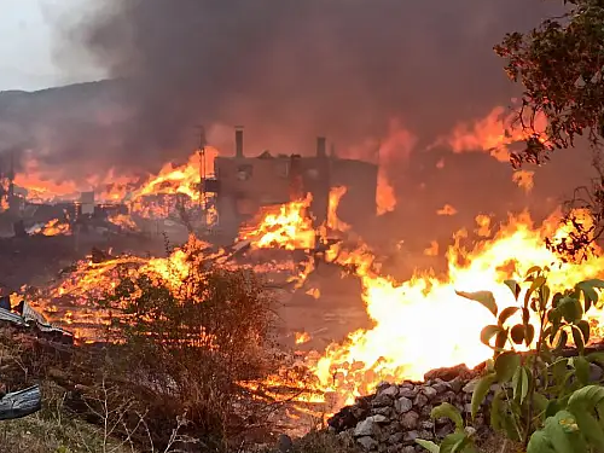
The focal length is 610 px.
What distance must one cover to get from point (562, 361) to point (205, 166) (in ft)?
139

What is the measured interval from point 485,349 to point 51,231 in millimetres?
30211

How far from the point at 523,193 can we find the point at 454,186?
171 inches

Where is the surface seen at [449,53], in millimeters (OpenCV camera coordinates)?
(8334, -9761, 34861)

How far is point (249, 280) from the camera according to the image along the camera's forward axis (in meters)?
10.4

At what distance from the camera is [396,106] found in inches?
1435

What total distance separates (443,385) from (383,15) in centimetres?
3005

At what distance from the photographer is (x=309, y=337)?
69.4 feet

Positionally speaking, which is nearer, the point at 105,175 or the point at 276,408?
the point at 276,408

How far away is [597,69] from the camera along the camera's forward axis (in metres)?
4.58

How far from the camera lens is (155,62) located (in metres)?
43.2

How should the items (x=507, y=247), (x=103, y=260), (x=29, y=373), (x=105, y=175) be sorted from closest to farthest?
(x=29, y=373) < (x=507, y=247) < (x=103, y=260) < (x=105, y=175)

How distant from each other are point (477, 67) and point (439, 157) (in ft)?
17.8

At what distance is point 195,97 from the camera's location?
1634 inches

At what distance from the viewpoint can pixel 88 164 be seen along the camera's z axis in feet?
163

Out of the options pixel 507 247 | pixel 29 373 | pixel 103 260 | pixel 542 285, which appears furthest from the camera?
pixel 103 260

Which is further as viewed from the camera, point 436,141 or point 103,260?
point 436,141

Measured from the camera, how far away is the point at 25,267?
3081 centimetres

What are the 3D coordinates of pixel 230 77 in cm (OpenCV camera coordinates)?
(-478, -986, 4017)

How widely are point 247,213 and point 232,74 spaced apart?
9269 millimetres

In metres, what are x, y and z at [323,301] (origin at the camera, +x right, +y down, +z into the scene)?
(0.92, 3.30, 27.02)

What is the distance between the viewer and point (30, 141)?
169ft
